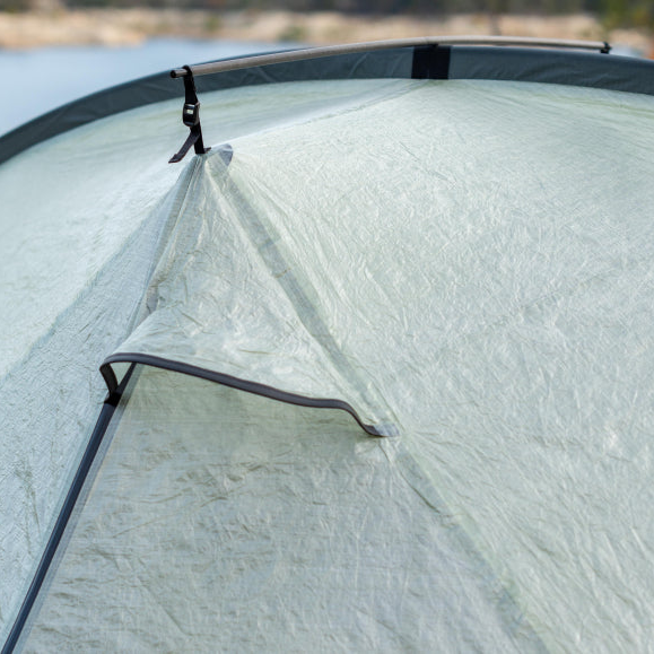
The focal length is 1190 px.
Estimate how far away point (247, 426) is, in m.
1.025
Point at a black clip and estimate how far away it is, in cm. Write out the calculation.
Position in the image: (190, 119)
Edge pixels: (188, 67), (188, 153)
Apparent span = 153 - 67 = 86 px
True span ≈ 8.0 cm
Depth = focal length × true span / apparent span = 1190 × 8.0 / 86 = 110.7 cm
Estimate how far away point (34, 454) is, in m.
1.071
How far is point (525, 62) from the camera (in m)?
1.484
